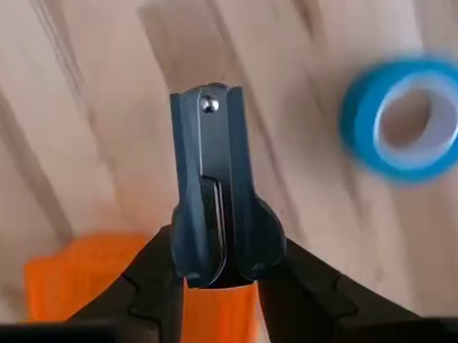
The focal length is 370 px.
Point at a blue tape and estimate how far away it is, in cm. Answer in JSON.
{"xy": [372, 86], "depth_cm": 19.0}
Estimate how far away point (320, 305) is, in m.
0.063
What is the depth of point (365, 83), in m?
0.195
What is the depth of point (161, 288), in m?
0.069
